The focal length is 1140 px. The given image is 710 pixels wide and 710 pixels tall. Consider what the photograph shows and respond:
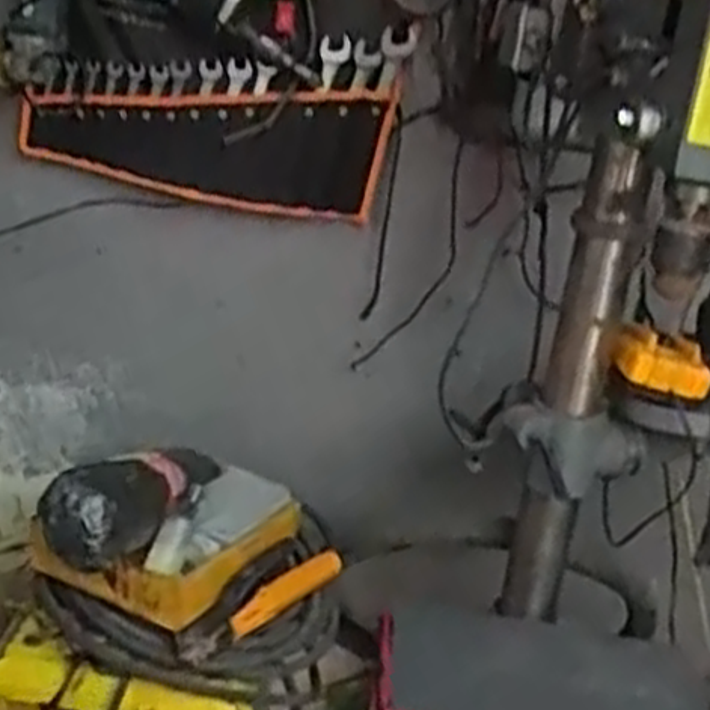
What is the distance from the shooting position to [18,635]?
4.500 ft

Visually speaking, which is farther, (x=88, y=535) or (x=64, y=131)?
(x=64, y=131)

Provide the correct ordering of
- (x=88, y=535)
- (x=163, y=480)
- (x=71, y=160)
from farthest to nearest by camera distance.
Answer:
(x=71, y=160) → (x=163, y=480) → (x=88, y=535)

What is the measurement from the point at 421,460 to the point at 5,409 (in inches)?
25.13

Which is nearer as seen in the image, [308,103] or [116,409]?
[308,103]

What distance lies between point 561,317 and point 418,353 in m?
0.357

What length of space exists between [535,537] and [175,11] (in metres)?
0.793

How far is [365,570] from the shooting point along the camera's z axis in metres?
1.546

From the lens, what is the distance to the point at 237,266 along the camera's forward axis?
5.467ft

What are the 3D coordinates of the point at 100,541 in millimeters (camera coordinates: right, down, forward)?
(-288, 212, 1281)

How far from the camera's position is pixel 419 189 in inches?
62.21

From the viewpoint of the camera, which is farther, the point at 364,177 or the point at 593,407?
the point at 364,177

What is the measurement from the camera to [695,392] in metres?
1.335

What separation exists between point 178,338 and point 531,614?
0.646 m

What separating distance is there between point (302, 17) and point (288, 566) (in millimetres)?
700

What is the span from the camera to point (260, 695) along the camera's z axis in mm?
1409

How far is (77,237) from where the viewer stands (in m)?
1.576

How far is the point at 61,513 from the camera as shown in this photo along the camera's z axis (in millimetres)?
1272

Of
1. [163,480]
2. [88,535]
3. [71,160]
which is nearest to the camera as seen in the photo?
[88,535]

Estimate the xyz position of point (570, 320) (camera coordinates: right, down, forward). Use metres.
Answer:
(0.247, -0.041, 1.350)

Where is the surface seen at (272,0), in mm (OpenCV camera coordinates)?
(-106, -452, 1443)

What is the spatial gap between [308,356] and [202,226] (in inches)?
9.94

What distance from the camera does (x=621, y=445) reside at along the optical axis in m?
1.403
